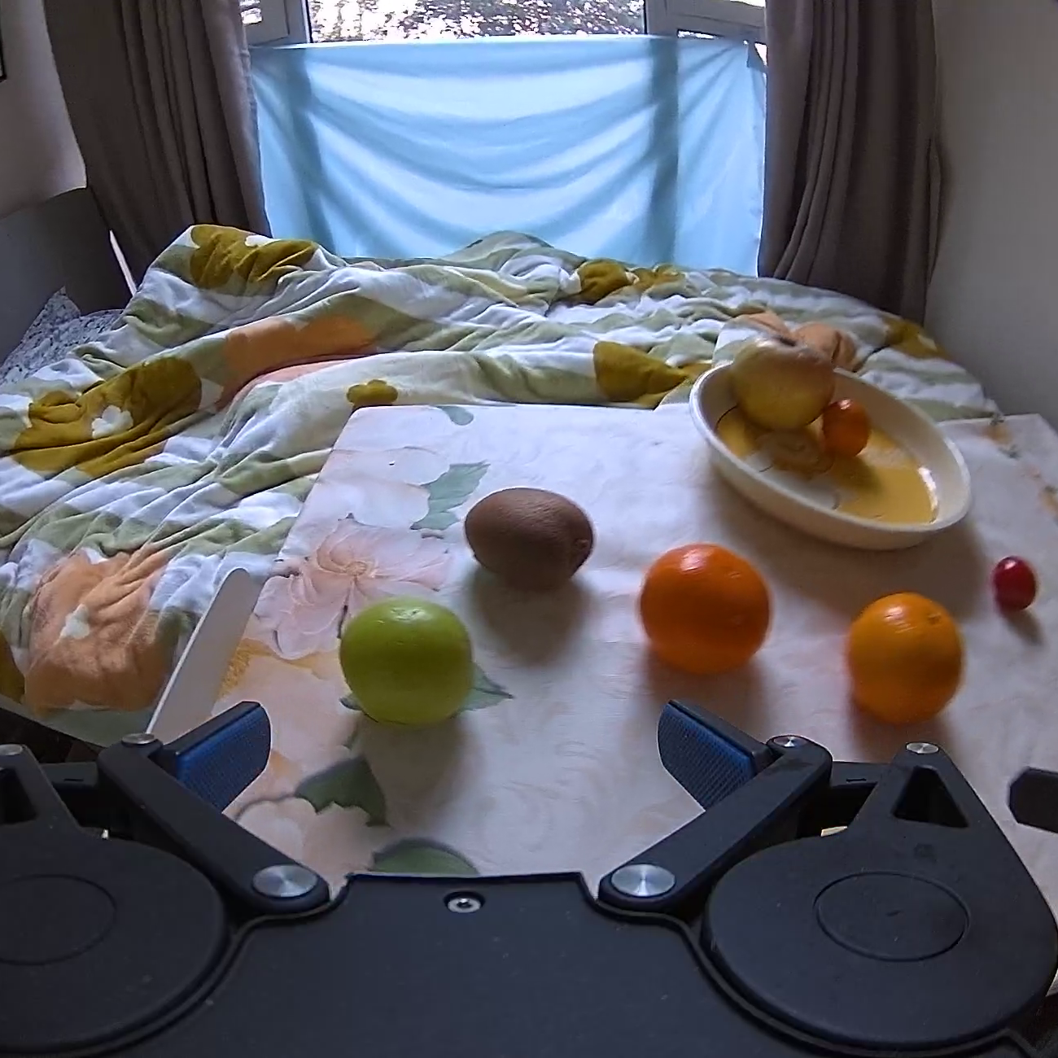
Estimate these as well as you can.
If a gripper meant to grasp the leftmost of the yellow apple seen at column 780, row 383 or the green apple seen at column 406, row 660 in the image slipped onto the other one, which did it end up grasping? the yellow apple
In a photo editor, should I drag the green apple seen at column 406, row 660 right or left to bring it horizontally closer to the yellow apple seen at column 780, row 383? right
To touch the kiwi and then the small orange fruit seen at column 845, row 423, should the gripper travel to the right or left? right
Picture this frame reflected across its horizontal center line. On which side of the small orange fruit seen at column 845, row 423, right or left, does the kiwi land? left
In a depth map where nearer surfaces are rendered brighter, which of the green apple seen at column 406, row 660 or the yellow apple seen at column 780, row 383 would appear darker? the yellow apple
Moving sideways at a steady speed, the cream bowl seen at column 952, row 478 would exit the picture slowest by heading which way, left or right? left
